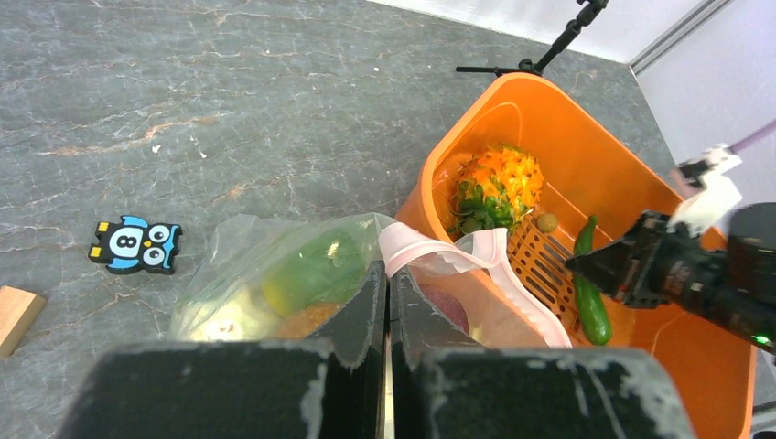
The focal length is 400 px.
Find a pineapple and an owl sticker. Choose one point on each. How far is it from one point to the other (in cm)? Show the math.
Pineapple: at (497, 196), depth: about 43.9 cm
Owl sticker: at (135, 247), depth: about 36.7 cm
Gap across the image: about 36.0 cm
Depth gap = 43.9 - 36.7 = 7.2 cm
Total distance = sqrt(gap across the image^2 + depth gap^2) = sqrt(36.0^2 + 7.2^2) = 36.7 cm
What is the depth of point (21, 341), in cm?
32.5
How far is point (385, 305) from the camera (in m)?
0.112
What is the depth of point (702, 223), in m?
0.376
